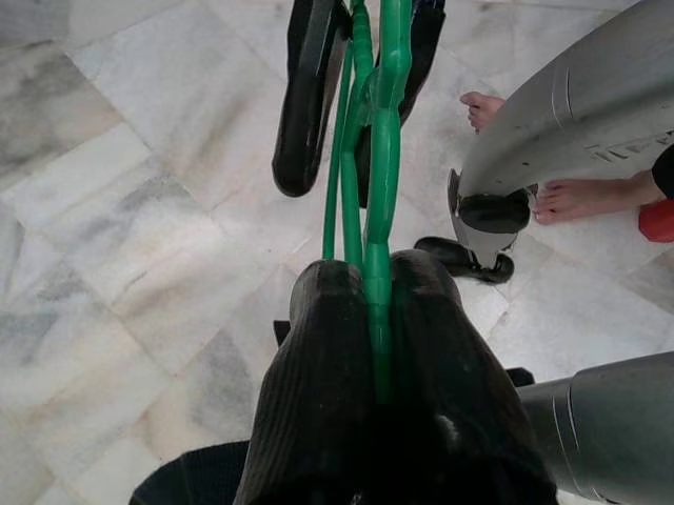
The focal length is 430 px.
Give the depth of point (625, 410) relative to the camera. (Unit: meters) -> Around 0.255 m.
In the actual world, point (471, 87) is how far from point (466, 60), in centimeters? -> It comes to 7.0 cm.
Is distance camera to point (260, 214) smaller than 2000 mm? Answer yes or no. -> yes
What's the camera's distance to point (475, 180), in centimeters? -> About 45.1 cm from the camera.
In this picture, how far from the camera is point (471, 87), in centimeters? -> Looks like 92.4 cm.
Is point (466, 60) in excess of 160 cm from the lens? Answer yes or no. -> no
